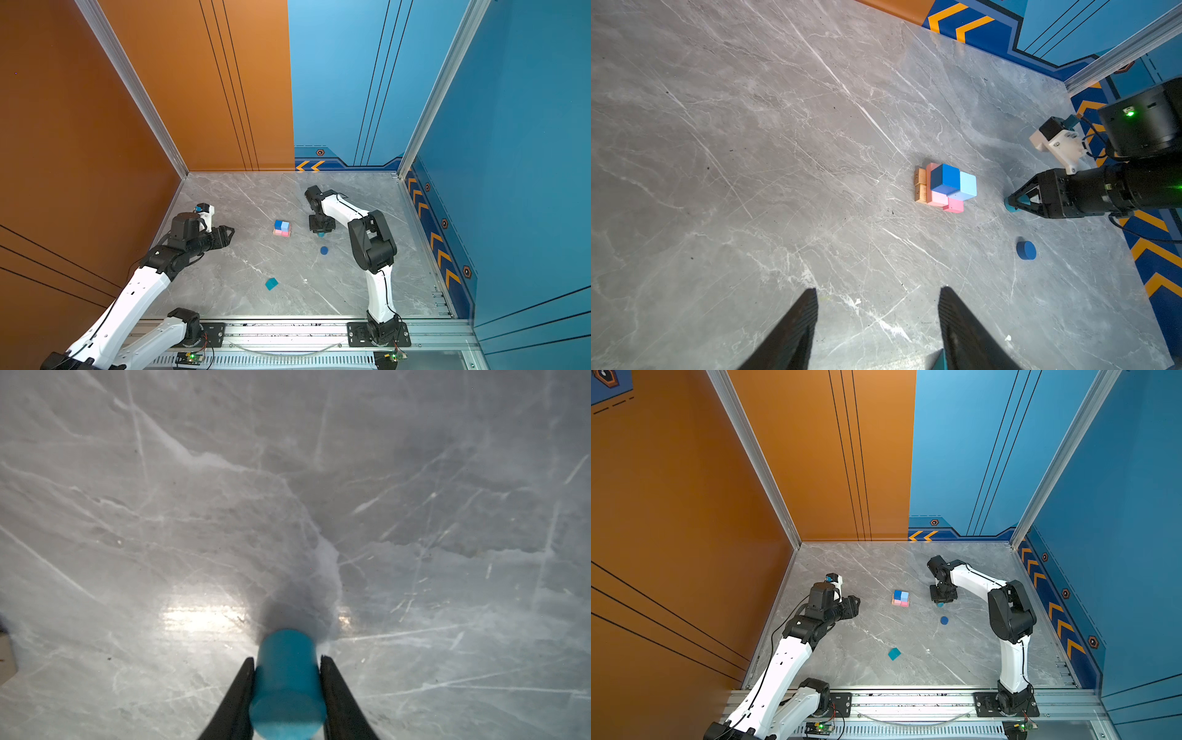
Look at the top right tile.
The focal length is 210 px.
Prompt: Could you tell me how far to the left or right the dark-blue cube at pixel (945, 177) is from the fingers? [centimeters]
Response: Right: 9.4 cm

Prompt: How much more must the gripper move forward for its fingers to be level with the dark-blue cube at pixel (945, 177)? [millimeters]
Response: 196 mm

